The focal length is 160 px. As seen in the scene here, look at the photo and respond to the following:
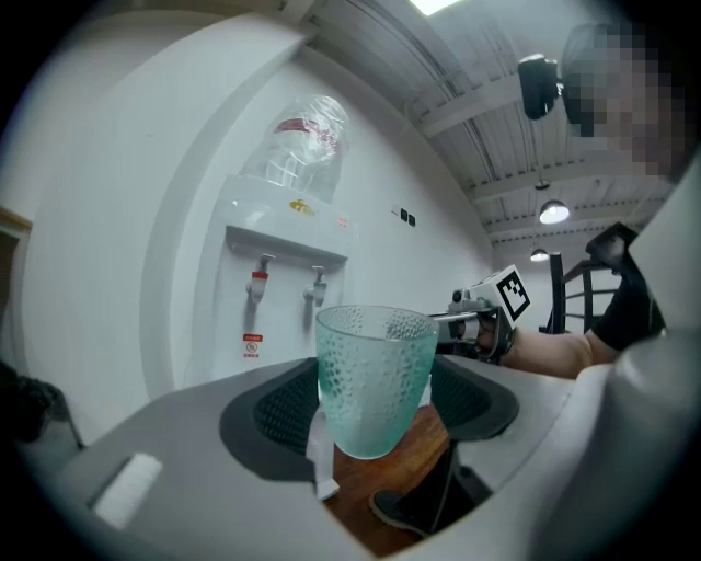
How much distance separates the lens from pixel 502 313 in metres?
0.15

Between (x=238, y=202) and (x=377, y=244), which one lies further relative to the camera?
(x=377, y=244)

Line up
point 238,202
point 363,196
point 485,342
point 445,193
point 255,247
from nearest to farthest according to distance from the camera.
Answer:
1. point 485,342
2. point 238,202
3. point 255,247
4. point 363,196
5. point 445,193

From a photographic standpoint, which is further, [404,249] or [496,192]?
[496,192]

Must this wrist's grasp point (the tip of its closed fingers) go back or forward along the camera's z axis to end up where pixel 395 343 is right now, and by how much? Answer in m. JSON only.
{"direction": "back", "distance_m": 0.028}

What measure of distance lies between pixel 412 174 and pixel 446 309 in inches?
58.87

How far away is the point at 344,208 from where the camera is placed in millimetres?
911

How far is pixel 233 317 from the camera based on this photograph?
24.0 cm

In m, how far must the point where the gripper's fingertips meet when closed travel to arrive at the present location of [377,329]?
0.03

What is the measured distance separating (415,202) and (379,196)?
515 mm

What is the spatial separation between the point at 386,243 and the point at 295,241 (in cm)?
91.1

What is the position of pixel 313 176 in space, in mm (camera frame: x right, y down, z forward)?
(-102, -255, 365)

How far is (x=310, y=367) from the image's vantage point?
0.318ft

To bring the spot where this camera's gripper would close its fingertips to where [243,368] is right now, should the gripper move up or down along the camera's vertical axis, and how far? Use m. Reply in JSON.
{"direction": "down", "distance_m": 0.108}

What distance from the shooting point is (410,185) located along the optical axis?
4.510 ft

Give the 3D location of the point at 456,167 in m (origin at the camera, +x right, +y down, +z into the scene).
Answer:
(1.702, -1.889, 2.200)

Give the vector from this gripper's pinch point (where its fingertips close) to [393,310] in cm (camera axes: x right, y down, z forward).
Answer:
(2.3, -2.8, 1.8)

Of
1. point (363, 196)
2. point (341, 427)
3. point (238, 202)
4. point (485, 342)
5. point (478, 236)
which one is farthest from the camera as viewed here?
point (478, 236)

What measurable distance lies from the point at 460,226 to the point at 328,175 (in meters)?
2.53

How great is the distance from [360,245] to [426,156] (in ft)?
5.66

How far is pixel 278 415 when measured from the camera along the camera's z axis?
6.6 centimetres

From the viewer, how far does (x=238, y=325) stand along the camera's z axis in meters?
0.24

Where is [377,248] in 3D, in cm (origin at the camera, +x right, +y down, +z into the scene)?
(14.6, -20.3, 106.2)

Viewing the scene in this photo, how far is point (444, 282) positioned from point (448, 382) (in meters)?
1.88

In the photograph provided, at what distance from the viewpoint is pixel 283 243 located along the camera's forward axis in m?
0.28

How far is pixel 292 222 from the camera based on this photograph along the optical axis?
28.5 centimetres

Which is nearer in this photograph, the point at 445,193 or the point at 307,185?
the point at 307,185
